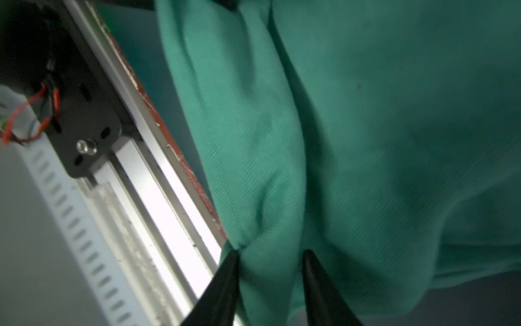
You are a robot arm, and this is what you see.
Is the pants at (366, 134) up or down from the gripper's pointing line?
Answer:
It's up in the gripper's frame.
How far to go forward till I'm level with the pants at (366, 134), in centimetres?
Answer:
About 2.9cm along the axis.
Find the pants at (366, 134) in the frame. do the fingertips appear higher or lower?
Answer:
The fingertips are lower in the frame.
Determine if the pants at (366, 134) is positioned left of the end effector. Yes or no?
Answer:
no
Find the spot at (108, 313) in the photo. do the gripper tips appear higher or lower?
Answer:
The gripper tips are higher in the photo.
